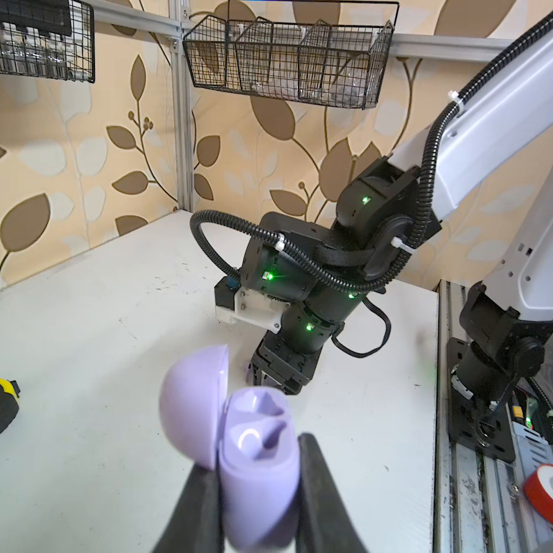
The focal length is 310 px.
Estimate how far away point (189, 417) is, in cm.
7.2
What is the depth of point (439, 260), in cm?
69.5
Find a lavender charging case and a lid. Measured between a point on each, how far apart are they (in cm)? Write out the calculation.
Lavender charging case: pixel (235, 434), depth ≈ 7.0 cm
Lid: pixel (195, 381), depth ≈ 7.7 cm
Gap in the image plane ≈ 1.4 cm
Depth gap = 7.7 − 7.0 = 0.7 cm
Straight-line distance = √(gap in the image plane² + depth gap²) = √(1.4² + 0.7²) = 1.6 cm
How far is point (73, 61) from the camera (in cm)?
42.0
